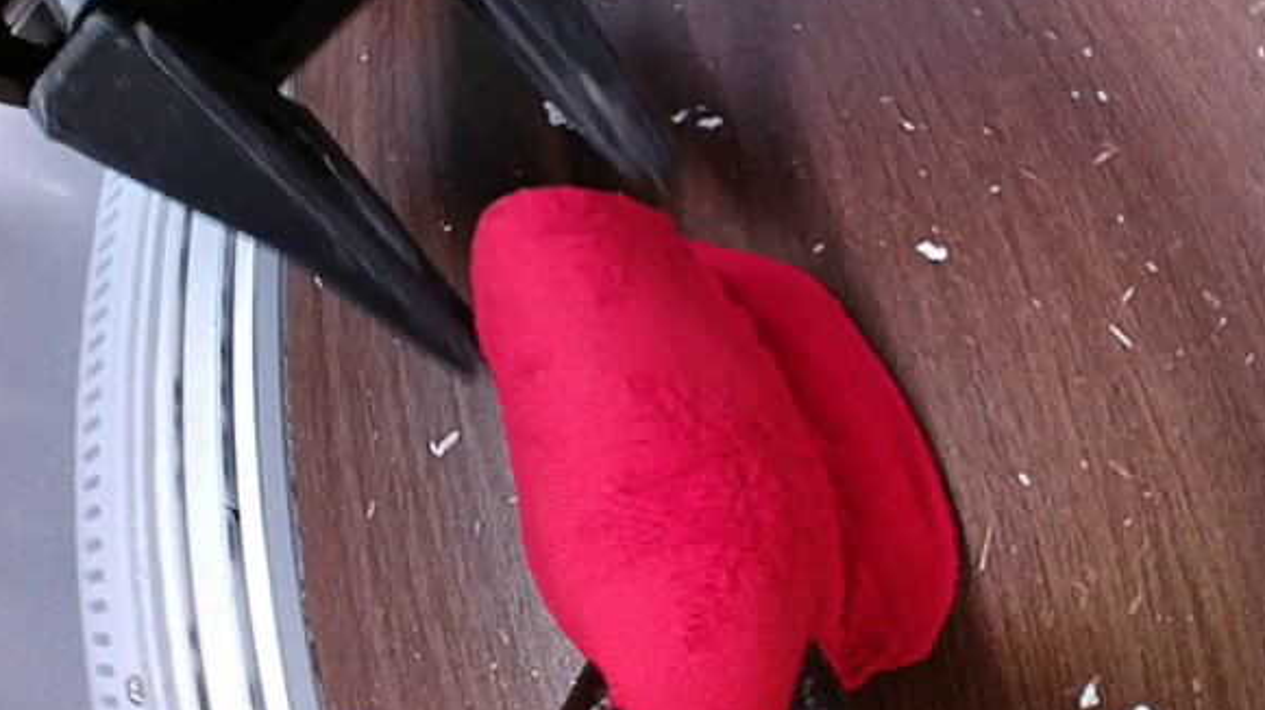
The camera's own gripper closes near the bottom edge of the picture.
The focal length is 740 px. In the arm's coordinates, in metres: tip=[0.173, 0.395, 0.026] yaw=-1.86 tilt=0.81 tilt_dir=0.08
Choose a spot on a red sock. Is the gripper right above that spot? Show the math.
Red sock: pixel (734, 499)
Spot straight below the gripper: (753, 653)
Offset right in the picture ≈ 0.013 m (measured in the arm's xy plane; from this camera angle, the point appears left of the landing spot)
Offset up in the picture ≈ 0.024 m
Picture right, in the arm's axes = (cos(yaw), sin(yaw)) = (cos(-1.86), sin(-1.86)) = (-0.285, -0.958)
Picture up, in the arm's axes = (-sin(yaw), cos(yaw)) = (0.958, -0.285)
Move = offset right · picture right + offset up · picture up = 0.013 · (-0.285, -0.958) + 0.024 · (0.958, -0.285) = (0.019, -0.019) m
New position = tip + move = (0.173, 0.395) + (0.019, -0.019) = (0.192, 0.376) m
Distance to move = √(0.019² + (-0.019)²) = 0.027 m
Lined up (within 0.02 m)? 0.027 ≥ 0.02, so no
